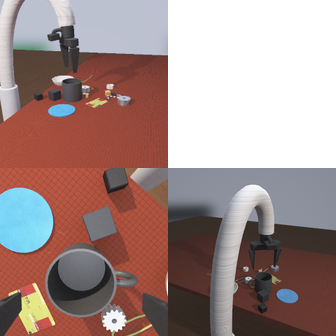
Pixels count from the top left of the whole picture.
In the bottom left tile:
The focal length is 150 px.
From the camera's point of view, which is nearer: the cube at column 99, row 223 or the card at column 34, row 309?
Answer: The cube is nearer the lens.
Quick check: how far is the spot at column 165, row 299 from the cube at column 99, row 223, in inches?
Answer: Approximately 7.1 inches.
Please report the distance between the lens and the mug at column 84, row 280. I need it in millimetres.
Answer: It's 259 millimetres away.
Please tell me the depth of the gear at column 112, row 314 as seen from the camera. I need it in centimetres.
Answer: Somewhere near 24.9 centimetres.
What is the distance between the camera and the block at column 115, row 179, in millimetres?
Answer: The depth is 214 millimetres.
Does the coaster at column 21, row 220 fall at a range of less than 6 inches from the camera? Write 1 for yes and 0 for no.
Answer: 0
